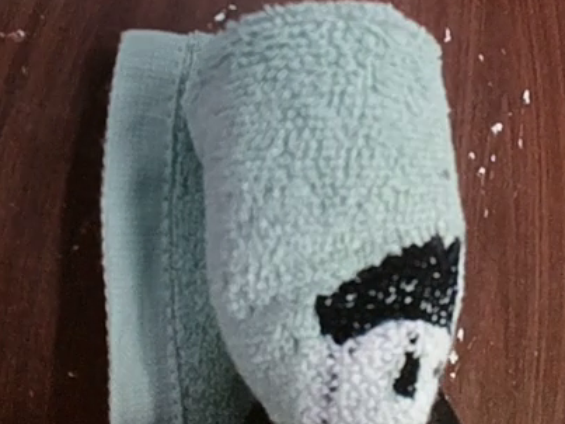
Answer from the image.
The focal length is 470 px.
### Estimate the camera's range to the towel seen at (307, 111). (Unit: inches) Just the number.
2.8

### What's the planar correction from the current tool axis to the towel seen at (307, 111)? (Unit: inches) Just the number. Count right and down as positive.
-0.3, -2.5

